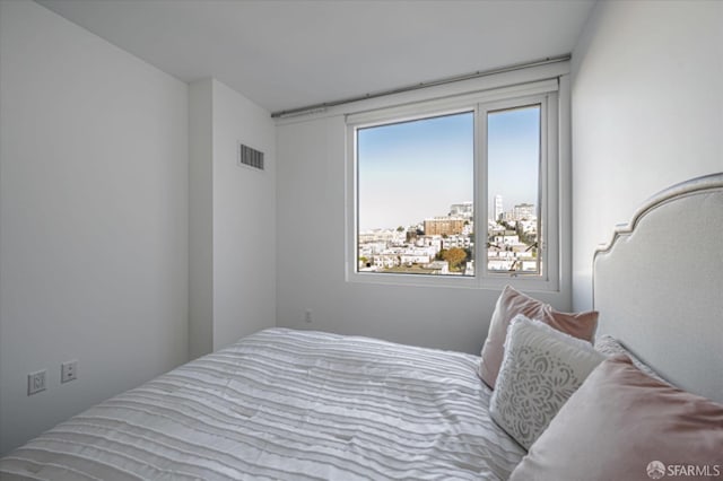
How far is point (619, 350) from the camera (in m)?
1.130
